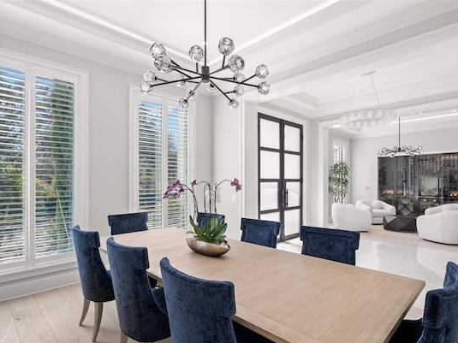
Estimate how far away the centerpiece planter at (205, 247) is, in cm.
209.4
